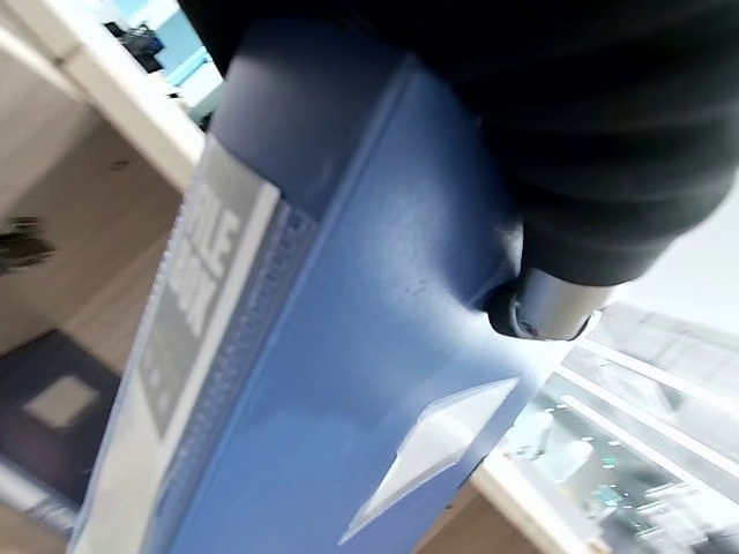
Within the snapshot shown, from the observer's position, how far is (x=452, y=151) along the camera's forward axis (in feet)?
0.223

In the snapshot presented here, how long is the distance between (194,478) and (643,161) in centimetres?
11.0

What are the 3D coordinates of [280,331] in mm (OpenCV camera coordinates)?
(-19, 7, 71)

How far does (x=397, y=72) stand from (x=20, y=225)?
25.7 centimetres

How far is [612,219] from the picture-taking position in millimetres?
67

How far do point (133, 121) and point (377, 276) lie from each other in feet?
0.643

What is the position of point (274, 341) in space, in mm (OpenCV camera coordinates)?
(-20, 9, 72)

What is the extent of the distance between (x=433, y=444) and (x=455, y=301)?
0.264ft

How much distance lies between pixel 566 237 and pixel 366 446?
86mm

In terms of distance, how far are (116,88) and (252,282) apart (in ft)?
0.583

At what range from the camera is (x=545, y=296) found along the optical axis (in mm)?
94

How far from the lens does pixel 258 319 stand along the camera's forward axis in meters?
0.071

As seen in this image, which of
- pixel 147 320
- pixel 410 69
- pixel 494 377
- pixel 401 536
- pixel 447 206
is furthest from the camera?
pixel 401 536

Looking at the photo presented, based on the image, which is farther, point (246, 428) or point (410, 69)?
point (246, 428)

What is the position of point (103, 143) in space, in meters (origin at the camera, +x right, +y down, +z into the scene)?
(-0.150, -0.084, 0.200)

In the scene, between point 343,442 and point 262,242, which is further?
point 343,442

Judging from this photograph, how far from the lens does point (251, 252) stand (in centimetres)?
7.2

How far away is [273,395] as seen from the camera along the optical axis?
3.17 inches

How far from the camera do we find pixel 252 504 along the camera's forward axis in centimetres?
10.1

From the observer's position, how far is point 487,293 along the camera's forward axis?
0.352 feet

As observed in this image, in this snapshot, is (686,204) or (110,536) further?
(110,536)

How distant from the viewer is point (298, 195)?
66mm

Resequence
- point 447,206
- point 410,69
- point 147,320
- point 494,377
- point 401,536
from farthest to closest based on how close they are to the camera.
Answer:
point 401,536
point 494,377
point 147,320
point 447,206
point 410,69
